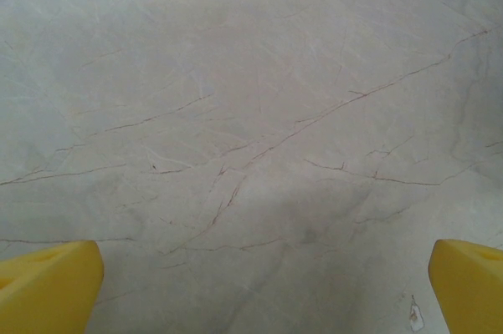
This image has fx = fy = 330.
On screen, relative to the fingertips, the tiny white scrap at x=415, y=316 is lower.
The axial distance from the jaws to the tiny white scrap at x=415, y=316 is 10mm.
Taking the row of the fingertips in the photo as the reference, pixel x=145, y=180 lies above it.
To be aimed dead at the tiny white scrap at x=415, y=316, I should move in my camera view down.
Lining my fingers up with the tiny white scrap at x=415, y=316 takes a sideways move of 55mm right.
